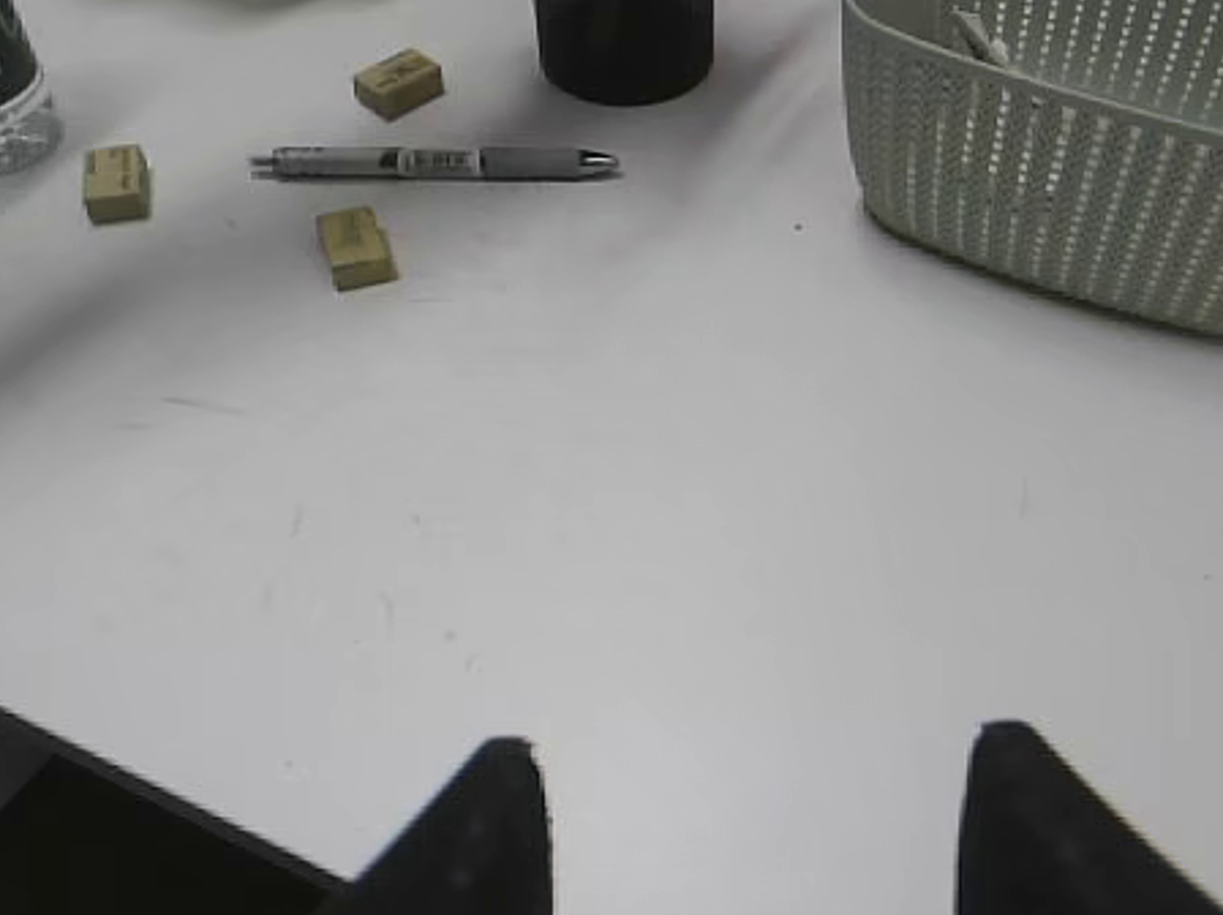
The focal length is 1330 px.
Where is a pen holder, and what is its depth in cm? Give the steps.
Pixel: (625, 20)
Edge pixels: (537, 29), (712, 29)
Size in pixels = 712 − 537 = 175 px
True size ≈ 7.4 cm
Depth = focal length × true size ÷ size in pixels = 1330 × 7.4 ÷ 175 = 56.2 cm
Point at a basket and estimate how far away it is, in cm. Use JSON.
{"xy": [1188, 63], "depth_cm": 55.9}
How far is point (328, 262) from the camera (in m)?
0.493
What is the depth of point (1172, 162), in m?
0.438
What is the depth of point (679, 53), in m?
0.572
